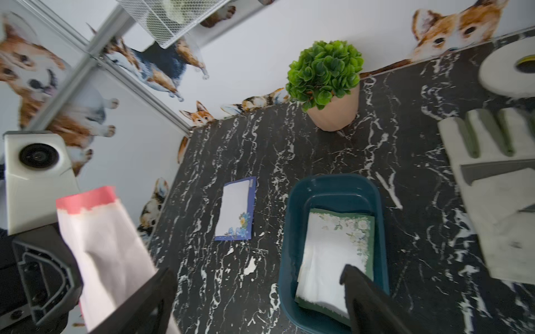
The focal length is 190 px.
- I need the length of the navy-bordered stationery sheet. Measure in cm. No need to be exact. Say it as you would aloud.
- Sixteen centimetres.
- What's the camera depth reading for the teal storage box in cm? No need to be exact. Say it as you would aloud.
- Thirty-nine centimetres.
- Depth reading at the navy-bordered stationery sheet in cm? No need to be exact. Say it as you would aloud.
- Fifty-three centimetres.
